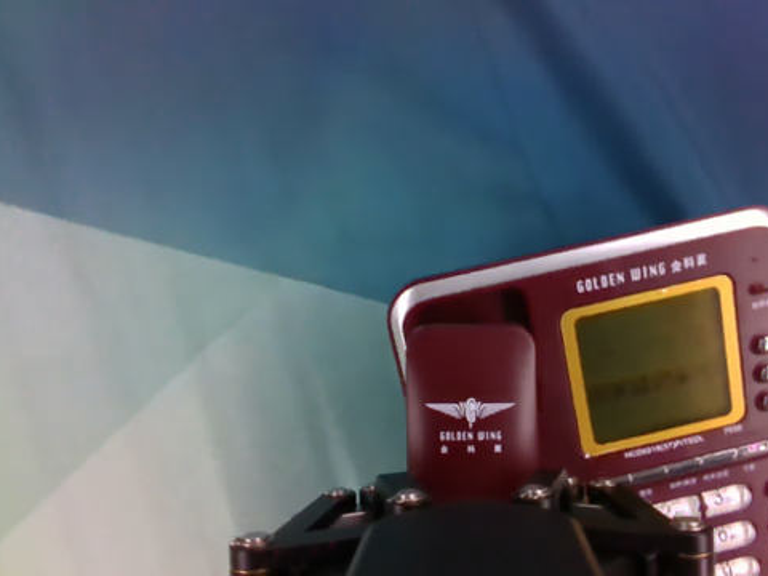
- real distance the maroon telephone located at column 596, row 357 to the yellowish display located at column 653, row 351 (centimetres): 2.4
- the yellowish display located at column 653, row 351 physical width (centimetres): 7.2
